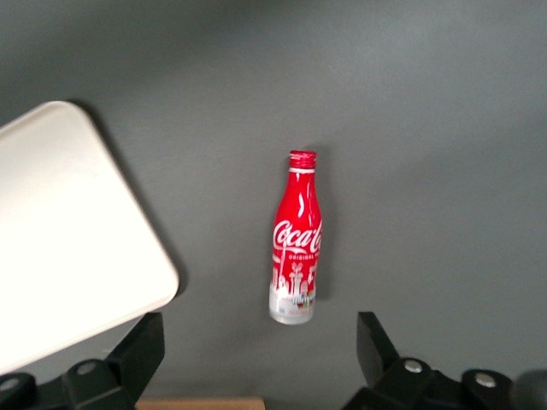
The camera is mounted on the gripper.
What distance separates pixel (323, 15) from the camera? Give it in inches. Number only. 13.0
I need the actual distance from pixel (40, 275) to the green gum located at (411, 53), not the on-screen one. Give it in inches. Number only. Can't see any green gum.
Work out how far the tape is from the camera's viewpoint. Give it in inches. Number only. Not in the image.
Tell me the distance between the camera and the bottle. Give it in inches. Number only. 13.0
